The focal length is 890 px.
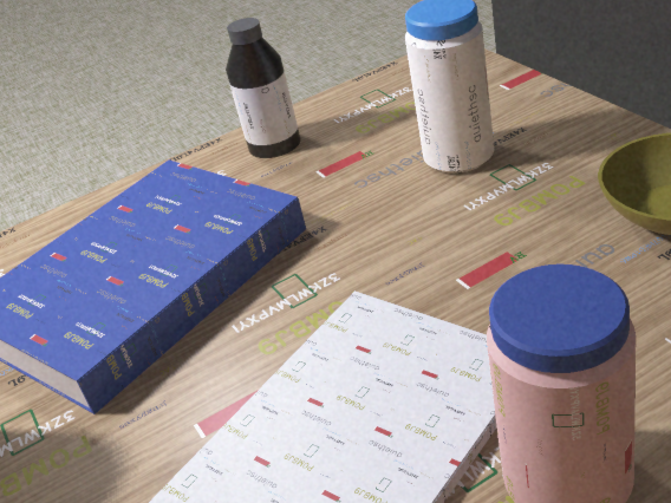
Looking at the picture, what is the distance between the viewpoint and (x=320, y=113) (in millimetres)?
917

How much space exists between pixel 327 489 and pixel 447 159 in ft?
1.13

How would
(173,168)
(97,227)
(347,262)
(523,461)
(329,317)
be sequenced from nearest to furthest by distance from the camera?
(523,461) → (329,317) → (347,262) → (97,227) → (173,168)

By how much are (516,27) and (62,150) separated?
1.77 meters

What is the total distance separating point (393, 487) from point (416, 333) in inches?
5.05

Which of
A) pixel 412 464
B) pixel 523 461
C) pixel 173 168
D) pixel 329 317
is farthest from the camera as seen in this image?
pixel 173 168

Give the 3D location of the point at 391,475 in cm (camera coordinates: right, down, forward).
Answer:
(3.3, 13.0, 51.8)

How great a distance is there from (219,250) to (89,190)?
1.68 metres

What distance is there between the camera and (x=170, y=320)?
657mm

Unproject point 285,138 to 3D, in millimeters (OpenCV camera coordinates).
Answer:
(-48, -109, 855)

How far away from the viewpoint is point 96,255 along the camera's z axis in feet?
2.37

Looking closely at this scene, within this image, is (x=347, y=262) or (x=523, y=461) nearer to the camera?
(x=523, y=461)

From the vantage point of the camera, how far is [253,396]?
0.59 metres

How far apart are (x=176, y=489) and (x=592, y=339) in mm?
274

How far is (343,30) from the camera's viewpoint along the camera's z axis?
110.63 inches

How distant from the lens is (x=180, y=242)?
0.71m

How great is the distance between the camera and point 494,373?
0.44 m

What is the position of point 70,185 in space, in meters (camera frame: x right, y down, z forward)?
(-0.687, -0.170, 2.322)

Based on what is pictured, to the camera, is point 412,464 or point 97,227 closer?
point 412,464

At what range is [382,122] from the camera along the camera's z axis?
2.882 feet

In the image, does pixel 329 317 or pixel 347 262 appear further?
pixel 347 262

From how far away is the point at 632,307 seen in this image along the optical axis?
60.4 cm

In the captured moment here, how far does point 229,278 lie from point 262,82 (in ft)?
0.70
